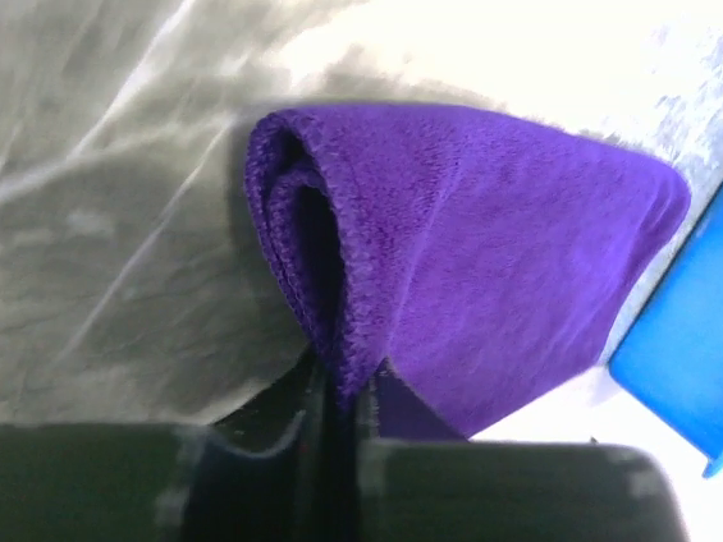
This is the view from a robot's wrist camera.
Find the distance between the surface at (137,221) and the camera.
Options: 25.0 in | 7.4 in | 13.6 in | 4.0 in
4.0 in
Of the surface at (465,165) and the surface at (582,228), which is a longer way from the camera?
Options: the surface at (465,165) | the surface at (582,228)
the surface at (582,228)
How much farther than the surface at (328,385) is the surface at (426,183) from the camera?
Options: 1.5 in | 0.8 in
0.8 in
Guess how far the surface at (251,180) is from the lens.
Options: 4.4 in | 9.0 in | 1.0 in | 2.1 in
4.4 in
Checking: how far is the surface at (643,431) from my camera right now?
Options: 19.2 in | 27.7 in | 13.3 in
27.7 in
